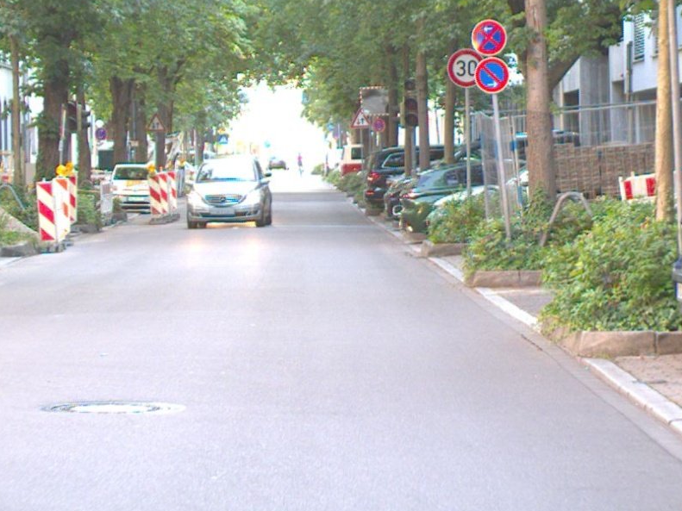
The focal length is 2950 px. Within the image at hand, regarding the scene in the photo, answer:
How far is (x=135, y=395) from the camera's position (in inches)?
691

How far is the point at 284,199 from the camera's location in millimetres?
67579

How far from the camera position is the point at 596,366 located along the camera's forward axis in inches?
818

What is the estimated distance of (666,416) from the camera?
675 inches

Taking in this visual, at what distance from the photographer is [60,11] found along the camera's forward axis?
200 ft

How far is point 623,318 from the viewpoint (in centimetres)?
2169
